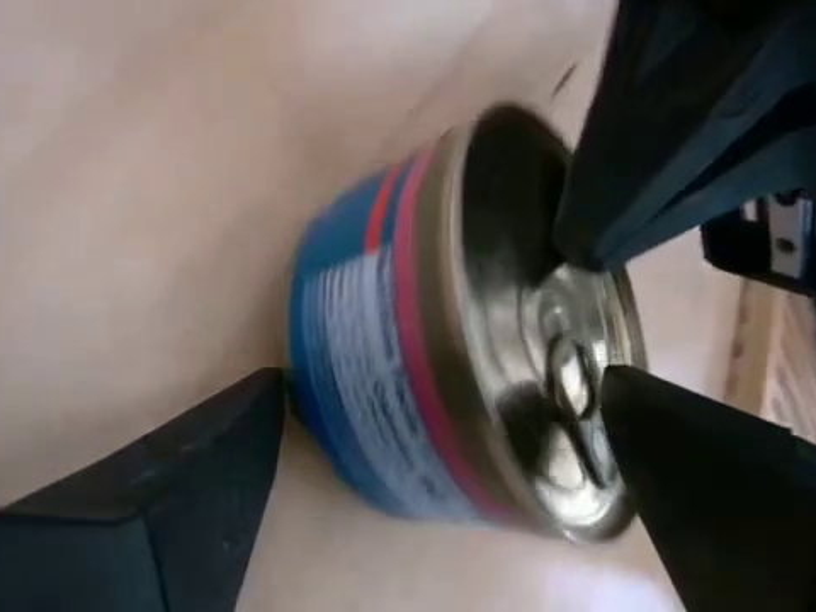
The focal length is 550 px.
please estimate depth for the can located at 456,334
8.5 centimetres.
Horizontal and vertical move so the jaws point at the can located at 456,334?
Right 0.0 centimetres and up 2.2 centimetres.
